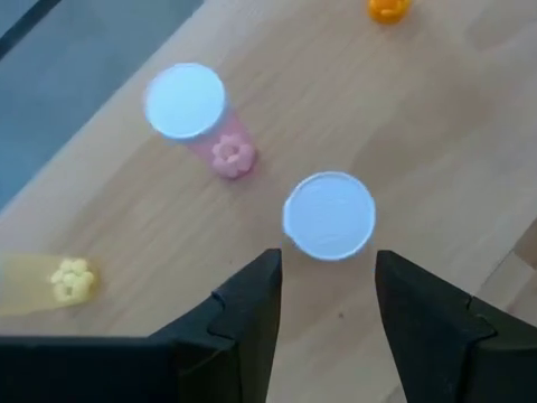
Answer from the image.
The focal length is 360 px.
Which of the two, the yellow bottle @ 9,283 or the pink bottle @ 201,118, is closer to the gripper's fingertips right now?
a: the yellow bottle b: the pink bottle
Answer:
b
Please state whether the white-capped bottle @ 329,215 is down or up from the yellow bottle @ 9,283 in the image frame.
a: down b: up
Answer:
b
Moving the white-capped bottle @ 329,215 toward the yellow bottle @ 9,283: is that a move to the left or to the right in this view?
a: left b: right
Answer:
a
